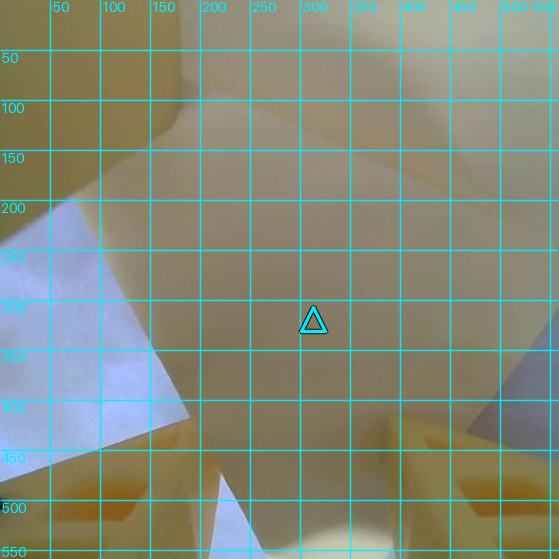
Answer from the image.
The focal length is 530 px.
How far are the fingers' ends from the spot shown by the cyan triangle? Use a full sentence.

The straight-line distance between the gripper tips and the spot shown by the cyan triangle is 2.2 cm.

